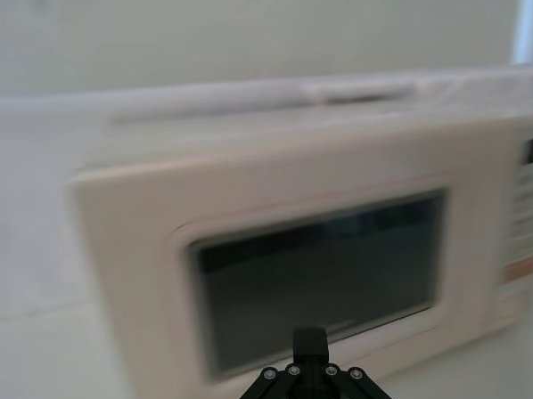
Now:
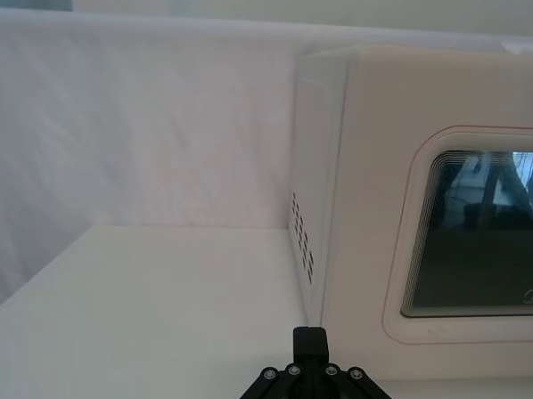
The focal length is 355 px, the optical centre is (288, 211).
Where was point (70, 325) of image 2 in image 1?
out of view
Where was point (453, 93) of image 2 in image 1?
[175, 197]
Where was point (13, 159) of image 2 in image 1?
out of view
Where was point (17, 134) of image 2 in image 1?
out of view
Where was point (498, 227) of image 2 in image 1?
[270, 286]
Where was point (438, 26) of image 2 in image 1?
[248, 72]
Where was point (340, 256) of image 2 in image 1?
[123, 354]
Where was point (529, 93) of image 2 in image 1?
[245, 183]
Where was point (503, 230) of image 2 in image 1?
[275, 287]
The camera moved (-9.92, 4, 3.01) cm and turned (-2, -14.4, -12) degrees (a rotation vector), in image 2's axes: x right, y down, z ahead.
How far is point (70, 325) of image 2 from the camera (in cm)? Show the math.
In image 1: out of view, so can't triangulate
Estimated depth ≈ 33.1 cm
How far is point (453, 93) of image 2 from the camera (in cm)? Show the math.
In image 1: (175, 197)
Lens distortion: small
Without the rotation = (175, 197) rotated by (2, 14.4, 12) degrees = (273, 172)
Parallax in x = 273 - 453 = -180 px
Pixels from centre = 273 - 288 = -15 px
Depth = (focal length · move right - pixels from centre · move ahead) / parallax = (355 · (-9.92) - (-15) · 3.01) / (-180) = (-3521.6 - (-45.15)) / (-180) = -3476.45 / (-180) = 19.3 cm
